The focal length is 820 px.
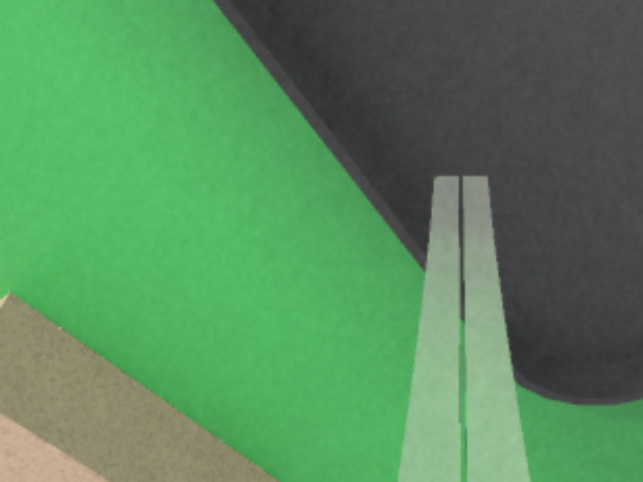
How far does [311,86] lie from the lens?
0.225 m

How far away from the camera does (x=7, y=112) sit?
25.9cm

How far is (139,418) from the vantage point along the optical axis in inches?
12.74

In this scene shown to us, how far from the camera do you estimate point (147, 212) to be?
0.277 metres

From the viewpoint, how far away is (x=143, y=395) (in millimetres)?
330

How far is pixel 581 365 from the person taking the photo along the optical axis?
29.1 centimetres

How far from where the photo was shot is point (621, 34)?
209mm
